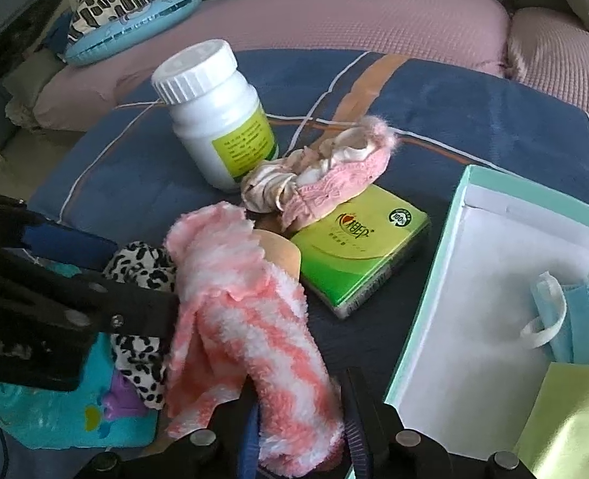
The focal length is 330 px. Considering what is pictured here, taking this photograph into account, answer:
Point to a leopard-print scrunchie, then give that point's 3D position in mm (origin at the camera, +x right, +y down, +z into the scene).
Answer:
(139,275), at (-71, 15, 140)

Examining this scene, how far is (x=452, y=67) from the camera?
270 mm

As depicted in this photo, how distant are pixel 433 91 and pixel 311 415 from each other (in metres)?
0.26

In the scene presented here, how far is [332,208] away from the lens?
0.543 ft

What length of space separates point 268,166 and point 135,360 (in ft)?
0.41

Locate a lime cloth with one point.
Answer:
(586, 425)

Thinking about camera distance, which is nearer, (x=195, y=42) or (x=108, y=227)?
(x=108, y=227)

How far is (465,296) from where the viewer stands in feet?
0.47

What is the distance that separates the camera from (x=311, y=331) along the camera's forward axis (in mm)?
156

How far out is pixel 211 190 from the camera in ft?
0.77

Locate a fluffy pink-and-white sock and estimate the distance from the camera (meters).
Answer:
(252, 329), 0.108 meters

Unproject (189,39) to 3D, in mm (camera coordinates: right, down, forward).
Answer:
(-206, -406, 549)

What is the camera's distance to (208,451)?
0.07 metres

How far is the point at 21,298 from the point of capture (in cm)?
6.2

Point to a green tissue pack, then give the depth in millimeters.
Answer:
[360,242], 152 millimeters

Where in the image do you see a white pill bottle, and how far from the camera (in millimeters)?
[220,113], 181 millimeters

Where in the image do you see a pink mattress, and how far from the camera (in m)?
[349,16], 0.410 m

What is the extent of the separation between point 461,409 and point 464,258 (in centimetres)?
7.6

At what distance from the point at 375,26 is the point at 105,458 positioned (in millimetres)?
495

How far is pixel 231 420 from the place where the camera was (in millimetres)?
79

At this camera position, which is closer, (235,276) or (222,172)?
(235,276)

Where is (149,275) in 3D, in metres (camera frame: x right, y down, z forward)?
(-0.066, 0.015, 0.140)

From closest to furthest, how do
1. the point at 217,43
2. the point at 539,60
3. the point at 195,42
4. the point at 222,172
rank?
the point at 217,43 → the point at 222,172 → the point at 539,60 → the point at 195,42
